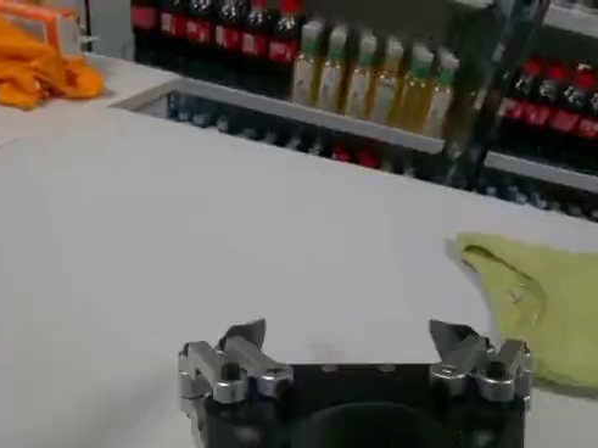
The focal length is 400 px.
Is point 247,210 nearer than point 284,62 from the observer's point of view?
Yes

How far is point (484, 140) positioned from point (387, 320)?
79.3 centimetres

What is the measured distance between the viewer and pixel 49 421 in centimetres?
21.2

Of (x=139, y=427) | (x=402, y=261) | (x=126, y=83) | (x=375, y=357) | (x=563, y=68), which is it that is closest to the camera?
(x=139, y=427)

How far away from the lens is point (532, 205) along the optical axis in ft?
3.891

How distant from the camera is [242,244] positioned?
0.377m

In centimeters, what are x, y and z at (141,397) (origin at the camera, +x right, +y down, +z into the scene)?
(-8.9, 9.8, 23.2)

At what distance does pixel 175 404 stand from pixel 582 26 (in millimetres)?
1161

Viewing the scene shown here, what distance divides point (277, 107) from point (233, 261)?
810 millimetres

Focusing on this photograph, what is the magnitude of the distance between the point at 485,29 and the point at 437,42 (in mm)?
315

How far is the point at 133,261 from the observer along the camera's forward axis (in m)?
0.330

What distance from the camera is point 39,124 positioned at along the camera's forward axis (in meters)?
0.516

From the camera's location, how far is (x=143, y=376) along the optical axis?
243 mm

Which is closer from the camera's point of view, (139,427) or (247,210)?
(139,427)

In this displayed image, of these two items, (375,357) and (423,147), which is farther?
(423,147)

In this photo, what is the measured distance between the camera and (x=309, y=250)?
38.9 cm

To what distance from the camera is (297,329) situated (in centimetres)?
29.7

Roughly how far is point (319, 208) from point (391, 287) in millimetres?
141

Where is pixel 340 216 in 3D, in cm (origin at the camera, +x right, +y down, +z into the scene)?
(4.8, -0.9, 46.0)

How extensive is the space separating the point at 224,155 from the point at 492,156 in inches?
31.88

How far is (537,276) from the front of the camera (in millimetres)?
404

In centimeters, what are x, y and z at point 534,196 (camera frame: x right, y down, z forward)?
(73.6, -8.6, 120.7)

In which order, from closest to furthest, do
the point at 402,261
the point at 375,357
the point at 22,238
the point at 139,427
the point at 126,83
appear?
1. the point at 139,427
2. the point at 375,357
3. the point at 22,238
4. the point at 402,261
5. the point at 126,83
